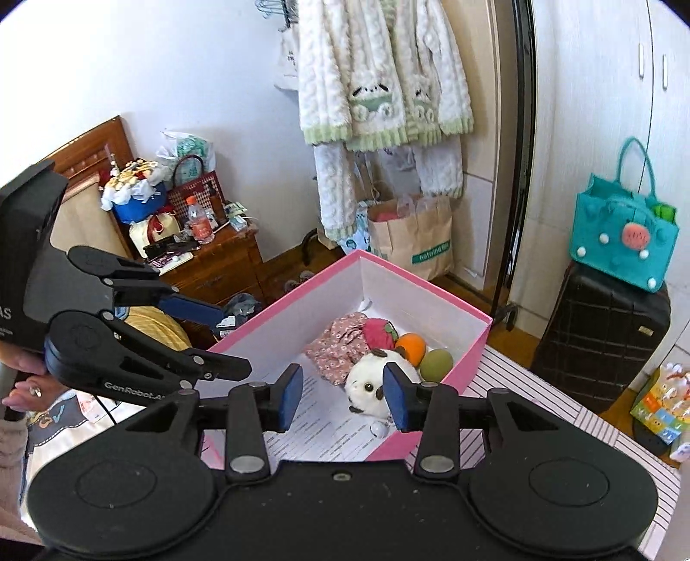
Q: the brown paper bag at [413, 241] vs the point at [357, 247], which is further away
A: The point at [357, 247]
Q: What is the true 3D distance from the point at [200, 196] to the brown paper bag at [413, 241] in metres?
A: About 0.775 m
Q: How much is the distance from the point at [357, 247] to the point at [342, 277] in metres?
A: About 0.927 m
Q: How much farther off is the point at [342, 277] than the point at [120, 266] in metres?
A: About 0.231 m
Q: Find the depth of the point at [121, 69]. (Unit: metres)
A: About 0.743 m
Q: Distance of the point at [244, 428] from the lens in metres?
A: About 0.070 m
